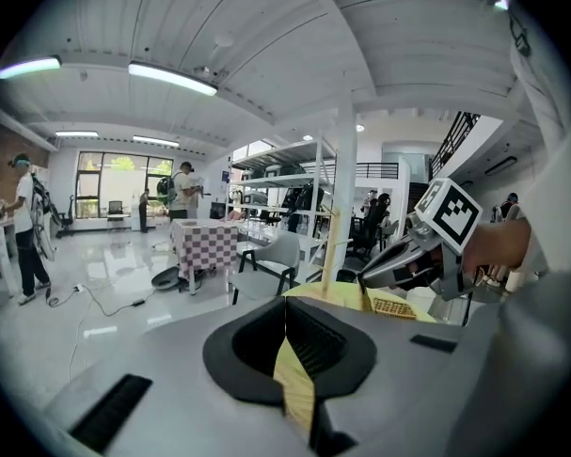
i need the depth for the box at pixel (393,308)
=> 0.33 meters
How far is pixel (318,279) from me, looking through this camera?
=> 2.01 meters
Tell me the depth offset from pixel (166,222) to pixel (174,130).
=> -1.44 meters
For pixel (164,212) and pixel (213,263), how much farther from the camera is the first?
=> 2.47 meters
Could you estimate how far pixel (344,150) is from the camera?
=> 1.67 meters
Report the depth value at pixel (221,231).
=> 1.50 meters
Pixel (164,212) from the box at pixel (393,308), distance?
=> 5.80 meters
